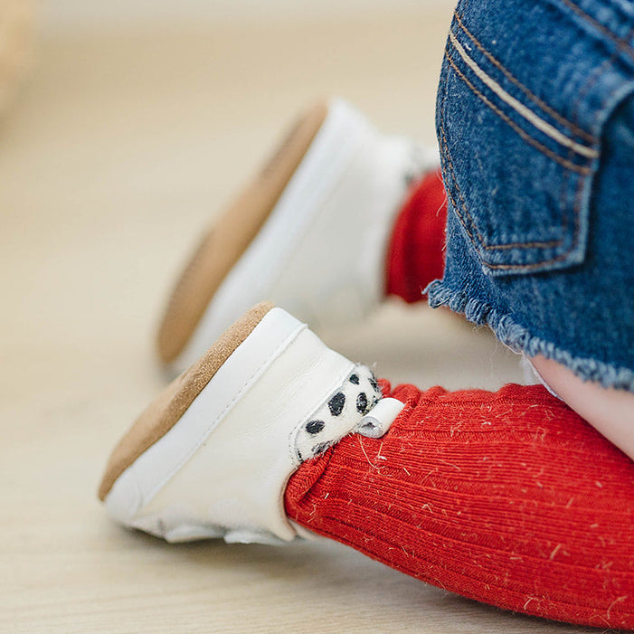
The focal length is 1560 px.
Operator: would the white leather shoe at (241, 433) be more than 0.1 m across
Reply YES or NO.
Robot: NO
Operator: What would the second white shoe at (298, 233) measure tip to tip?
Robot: around 0.139 m
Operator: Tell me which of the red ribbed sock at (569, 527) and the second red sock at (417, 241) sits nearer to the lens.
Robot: It looks like the red ribbed sock is nearer.
